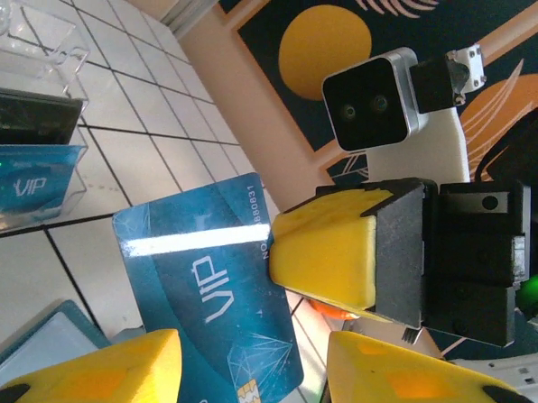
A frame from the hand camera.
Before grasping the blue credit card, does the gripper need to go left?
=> Yes
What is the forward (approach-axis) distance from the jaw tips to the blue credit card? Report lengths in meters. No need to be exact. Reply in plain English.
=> The forward offset of the blue credit card from the gripper's fingertips along the gripper's pointing direction is 0.02 m.
